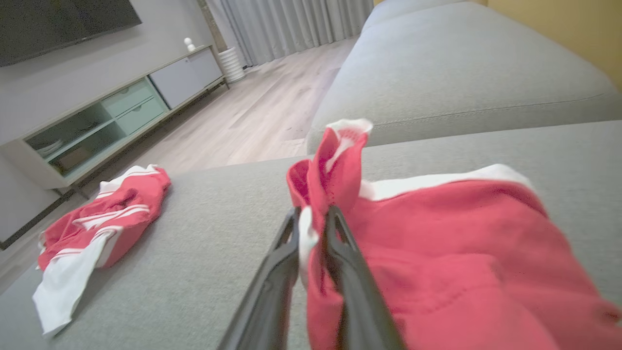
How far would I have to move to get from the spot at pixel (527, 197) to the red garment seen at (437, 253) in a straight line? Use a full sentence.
Measured point to point, the spot at pixel (527, 197) and the red garment seen at (437, 253) are 6.6 centimeters apart.
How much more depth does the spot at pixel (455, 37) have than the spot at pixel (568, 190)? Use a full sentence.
The offset in depth of the spot at pixel (455, 37) relative to the spot at pixel (568, 190) is 42.7 centimeters.
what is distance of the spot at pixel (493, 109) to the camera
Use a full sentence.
The spot at pixel (493, 109) sits 38.8 centimeters from the camera.
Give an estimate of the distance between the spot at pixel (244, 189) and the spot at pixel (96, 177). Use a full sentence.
The Euclidean distance from the spot at pixel (244, 189) to the spot at pixel (96, 177) measures 224.6 centimeters.
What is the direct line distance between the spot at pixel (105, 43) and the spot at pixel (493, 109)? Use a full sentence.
Measured point to point, the spot at pixel (105, 43) and the spot at pixel (493, 109) are 281.0 centimeters apart.
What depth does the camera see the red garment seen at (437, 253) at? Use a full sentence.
In camera coordinates, the red garment seen at (437, 253) has a depth of 12.6 centimeters.
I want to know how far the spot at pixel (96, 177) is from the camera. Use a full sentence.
The distance from the camera to the spot at pixel (96, 177) comes out to 187.5 centimeters.
